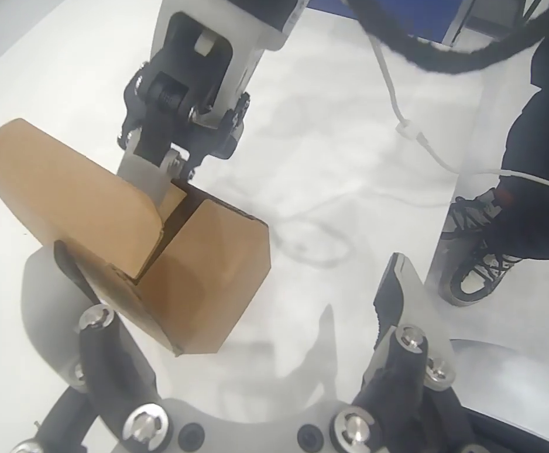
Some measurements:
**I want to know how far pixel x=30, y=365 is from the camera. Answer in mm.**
around 198 mm

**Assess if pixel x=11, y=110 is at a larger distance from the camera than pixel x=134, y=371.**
yes

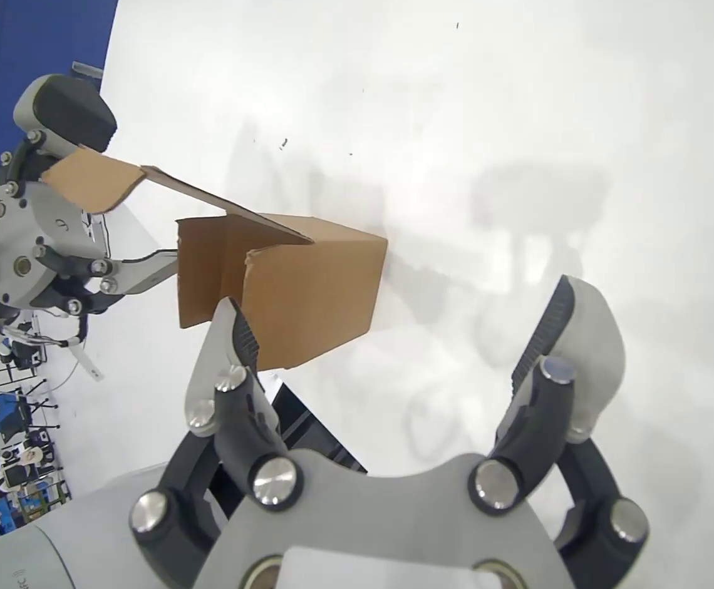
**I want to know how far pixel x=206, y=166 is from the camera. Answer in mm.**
around 337 mm

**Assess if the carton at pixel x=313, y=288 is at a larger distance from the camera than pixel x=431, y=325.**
no

